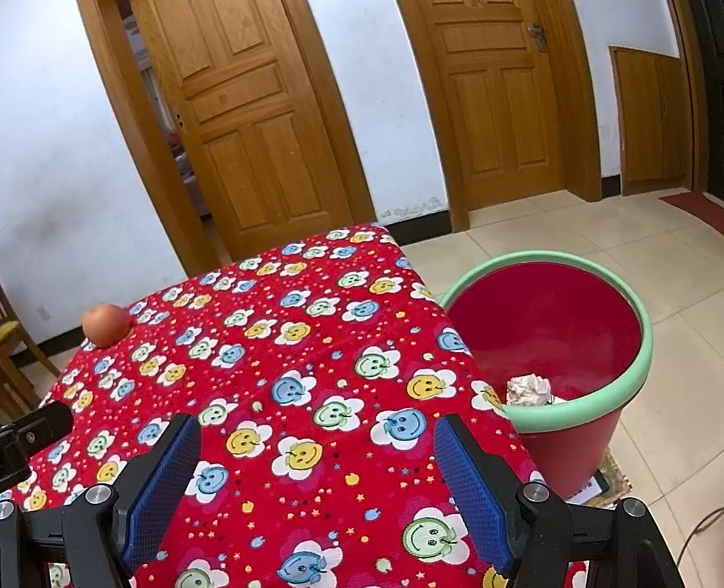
Q: Say the depth of the cloth at pixel (318, 377). Roughly is fine. Use a full sentence.
A: Relative to the camera, the cloth at pixel (318, 377) sits at a depth of 306mm.
Q: Compute the depth difference, the green-rimmed bin at pixel (586, 407) minus the surface at (282, 532). Roughly is fine. Use a full sentence.
A: With the surface at (282, 532) set to zero depth, the green-rimmed bin at pixel (586, 407) sits at 42mm.
Q: camera to the surface at (458, 48) distance pls
Roughly is fine. Use a full sentence.
A: Seen from the camera, the surface at (458, 48) lies at a depth of 1560mm.
